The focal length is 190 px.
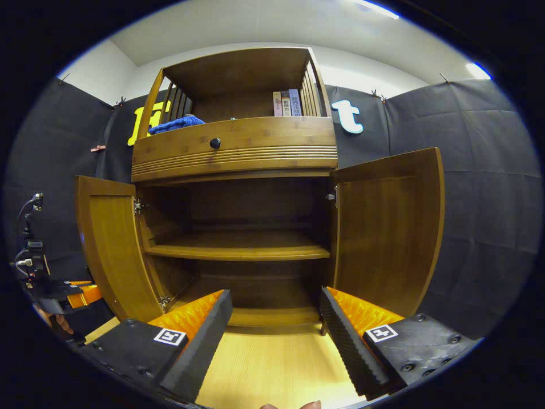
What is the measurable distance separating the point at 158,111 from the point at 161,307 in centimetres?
116.0

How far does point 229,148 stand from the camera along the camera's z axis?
1.358 ft

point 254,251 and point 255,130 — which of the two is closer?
point 255,130

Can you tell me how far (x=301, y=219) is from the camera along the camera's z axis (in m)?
0.833

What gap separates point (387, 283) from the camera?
0.713ft

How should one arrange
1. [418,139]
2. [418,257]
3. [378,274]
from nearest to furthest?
[418,257], [378,274], [418,139]

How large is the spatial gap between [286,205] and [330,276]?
1.494 feet

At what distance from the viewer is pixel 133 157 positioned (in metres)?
0.405

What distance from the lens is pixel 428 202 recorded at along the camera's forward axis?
0.151 meters

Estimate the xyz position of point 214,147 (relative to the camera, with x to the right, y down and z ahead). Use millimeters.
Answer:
(-138, -153, 400)

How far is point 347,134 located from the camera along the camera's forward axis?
996mm

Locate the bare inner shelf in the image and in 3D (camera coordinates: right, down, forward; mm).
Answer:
(237, 250), at (-99, 148, 499)

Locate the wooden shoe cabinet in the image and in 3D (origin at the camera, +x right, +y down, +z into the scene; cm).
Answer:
(234, 148), at (-9.1, -15.2, 41.4)

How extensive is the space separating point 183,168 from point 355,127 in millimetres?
1044

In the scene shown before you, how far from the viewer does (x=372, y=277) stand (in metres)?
0.260

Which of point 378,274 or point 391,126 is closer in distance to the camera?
point 378,274

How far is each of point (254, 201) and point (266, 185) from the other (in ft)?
0.325

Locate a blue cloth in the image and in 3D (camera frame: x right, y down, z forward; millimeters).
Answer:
(174,123), at (-299, -283, 452)

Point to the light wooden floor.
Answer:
(277, 359)

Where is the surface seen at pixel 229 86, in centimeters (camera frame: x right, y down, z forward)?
(-20.7, -65.6, 70.3)

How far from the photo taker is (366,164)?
27.1cm
